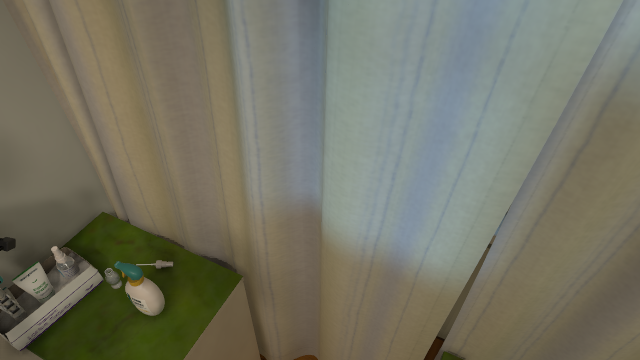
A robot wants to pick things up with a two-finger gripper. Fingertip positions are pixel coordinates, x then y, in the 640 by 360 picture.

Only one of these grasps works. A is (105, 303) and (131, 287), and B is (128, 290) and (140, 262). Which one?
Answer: B

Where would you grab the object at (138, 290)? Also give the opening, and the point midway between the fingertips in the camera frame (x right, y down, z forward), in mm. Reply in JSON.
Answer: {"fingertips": [[121, 282], [149, 271]], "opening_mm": 62, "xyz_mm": [-421, 221, 919]}

